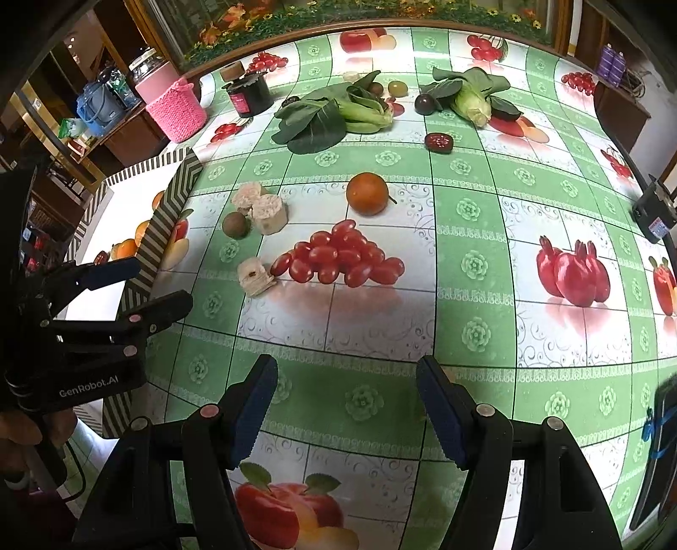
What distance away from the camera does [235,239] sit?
208 mm

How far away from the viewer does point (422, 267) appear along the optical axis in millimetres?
171

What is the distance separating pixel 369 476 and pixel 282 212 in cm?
19.4

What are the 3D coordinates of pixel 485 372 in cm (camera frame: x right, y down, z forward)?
(8.7, 5.0, 13.9)

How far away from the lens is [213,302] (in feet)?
0.621

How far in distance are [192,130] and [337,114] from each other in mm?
278

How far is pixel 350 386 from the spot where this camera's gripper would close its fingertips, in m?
0.030

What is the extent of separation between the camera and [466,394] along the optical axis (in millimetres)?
81

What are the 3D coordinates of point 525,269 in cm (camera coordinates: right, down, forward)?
(13.1, -1.6, 15.8)

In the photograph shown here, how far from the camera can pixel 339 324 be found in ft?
0.545

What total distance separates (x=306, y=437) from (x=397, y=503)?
7.1 cm

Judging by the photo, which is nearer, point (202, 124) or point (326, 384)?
point (326, 384)

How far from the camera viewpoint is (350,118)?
218 mm

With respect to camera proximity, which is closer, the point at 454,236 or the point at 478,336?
the point at 478,336

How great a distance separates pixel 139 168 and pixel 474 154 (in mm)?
423

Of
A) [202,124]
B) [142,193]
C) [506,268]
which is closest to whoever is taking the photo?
[506,268]

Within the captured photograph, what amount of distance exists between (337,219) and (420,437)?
0.537 ft

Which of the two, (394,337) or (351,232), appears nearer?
(394,337)

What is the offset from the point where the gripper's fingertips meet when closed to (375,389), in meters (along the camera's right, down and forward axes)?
(0.017, 0.022, 0.019)

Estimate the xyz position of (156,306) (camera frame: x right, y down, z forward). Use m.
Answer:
(-0.108, 0.009, 0.120)

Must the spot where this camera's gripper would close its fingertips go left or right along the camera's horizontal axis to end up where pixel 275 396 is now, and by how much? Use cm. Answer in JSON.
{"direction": "left", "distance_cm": 4.6}

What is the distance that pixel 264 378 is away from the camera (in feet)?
0.321

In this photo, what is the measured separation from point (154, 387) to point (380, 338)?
19.5cm

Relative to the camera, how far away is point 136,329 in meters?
0.100

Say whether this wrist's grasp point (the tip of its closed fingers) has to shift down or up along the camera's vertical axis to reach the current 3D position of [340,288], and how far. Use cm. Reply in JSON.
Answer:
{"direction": "up", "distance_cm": 3.9}

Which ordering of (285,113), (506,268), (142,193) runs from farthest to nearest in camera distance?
1. (142,193)
2. (285,113)
3. (506,268)

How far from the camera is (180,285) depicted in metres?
0.202
